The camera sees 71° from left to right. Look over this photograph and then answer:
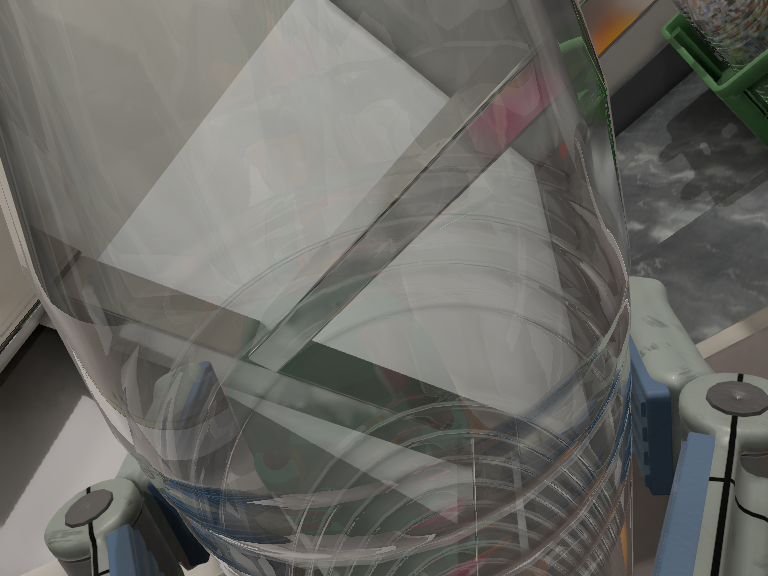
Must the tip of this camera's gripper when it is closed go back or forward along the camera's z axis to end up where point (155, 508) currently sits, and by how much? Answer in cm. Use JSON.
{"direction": "back", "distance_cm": 2.8}

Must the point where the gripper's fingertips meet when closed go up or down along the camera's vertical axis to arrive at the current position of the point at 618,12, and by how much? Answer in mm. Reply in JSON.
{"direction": "up", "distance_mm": 128}

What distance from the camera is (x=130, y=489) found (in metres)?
0.09

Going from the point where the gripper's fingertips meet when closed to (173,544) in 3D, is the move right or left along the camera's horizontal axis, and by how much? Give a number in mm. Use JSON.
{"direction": "left", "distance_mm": 44}

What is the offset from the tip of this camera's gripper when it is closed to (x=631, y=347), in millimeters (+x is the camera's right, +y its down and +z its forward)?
(39, -10, -28)

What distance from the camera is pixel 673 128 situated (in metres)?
1.11

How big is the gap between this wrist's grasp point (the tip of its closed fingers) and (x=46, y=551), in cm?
30.8

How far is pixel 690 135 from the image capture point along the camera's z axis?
41.80 inches

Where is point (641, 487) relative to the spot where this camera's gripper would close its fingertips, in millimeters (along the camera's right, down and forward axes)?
(144, 95, 188)

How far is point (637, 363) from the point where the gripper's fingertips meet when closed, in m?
0.05

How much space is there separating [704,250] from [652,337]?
3.063 ft

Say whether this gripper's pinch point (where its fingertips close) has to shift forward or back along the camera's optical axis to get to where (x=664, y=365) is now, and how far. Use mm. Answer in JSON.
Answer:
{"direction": "back", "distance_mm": 36}

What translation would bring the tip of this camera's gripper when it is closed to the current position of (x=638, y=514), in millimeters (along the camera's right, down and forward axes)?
(139, 107, 181)

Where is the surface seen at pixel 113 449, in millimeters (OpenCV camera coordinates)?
(-185, 110, 371)

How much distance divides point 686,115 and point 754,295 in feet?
1.61

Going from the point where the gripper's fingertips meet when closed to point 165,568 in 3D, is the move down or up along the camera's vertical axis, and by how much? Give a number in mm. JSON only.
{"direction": "down", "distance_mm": 29}

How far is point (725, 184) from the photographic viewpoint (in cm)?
92.7

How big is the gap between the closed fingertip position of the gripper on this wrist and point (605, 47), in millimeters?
173

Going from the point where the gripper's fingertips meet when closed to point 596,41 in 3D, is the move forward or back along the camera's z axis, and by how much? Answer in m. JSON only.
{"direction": "forward", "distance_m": 0.093}

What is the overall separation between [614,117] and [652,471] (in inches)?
51.64
